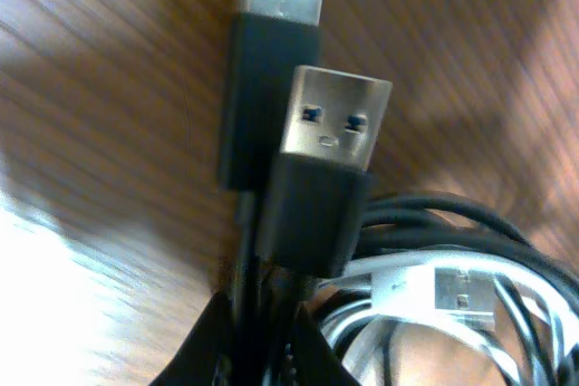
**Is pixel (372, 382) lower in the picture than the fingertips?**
Yes.

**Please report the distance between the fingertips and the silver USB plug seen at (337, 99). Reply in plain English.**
Straight-line range from the fingertips to the silver USB plug seen at (337, 99): 2.5 in.

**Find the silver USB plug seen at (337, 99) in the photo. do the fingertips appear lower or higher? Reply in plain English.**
The fingertips are lower in the photo.

